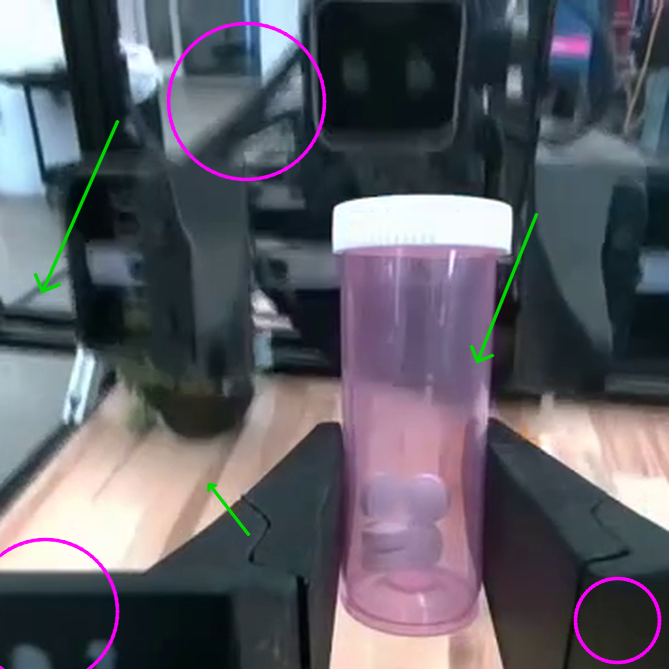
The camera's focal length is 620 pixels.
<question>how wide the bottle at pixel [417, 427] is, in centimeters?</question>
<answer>2.1 cm</answer>
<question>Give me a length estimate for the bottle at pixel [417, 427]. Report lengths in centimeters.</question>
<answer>5.8 cm</answer>
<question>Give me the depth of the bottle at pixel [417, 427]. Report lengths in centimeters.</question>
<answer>9.0 cm</answer>
